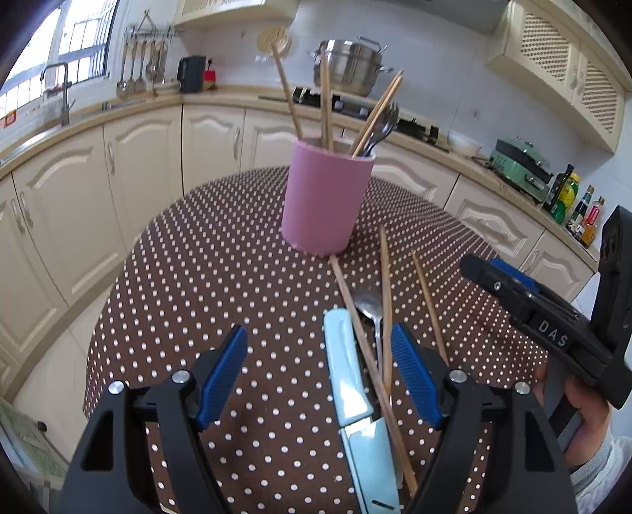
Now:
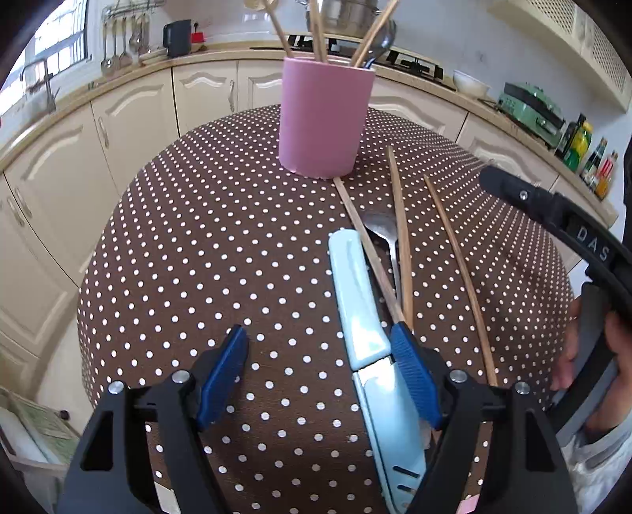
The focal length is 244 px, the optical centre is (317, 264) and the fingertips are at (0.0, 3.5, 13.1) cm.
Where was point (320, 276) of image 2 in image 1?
[315, 349]
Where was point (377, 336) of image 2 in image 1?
[360, 399]
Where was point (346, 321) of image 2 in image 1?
[335, 385]
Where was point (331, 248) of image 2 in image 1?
[326, 324]
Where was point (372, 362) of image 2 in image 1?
[357, 420]
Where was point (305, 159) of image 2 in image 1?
[306, 236]
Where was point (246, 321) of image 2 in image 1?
[253, 383]
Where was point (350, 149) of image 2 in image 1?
[346, 228]
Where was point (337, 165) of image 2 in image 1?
[334, 243]
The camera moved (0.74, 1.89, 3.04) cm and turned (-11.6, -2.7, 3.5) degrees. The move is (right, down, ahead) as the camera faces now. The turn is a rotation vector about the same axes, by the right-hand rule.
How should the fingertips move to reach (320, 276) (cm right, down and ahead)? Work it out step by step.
Match in image 1: (315, 349)
Lens distortion: too large to triangulate
Estimated depth ≈ 15.0 cm
Right of the camera = (x − centre x) × depth ÷ focal length = (320 − 317) × 15.0 ÷ 244 = 0.2 cm
Down from the camera = (y − centre y) × depth ÷ focal length = (276 − 264) × 15.0 ÷ 244 = 0.7 cm
Offset = (right, down, depth) − fingertips = (0.2, 0.7, 15.0) − (0.0, 3.5, 13.1) = (0.2, -2.8, 1.9) cm
Would closing now pinch that exact spot? no
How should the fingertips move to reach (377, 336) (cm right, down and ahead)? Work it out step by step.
Match in image 1: (360, 399)
Lens distortion: too large to triangulate
Estimated depth ≈ 11.9 cm
Right of the camera ≈ 3.0 cm
Down from the camera ≈ 3.7 cm
Offset = (right, down, depth) − fingertips = (3.0, 3.7, 11.9) − (0.0, 3.5, 13.1) = (3.0, 0.2, -1.2) cm
Would closing now pinch that exact spot? maybe
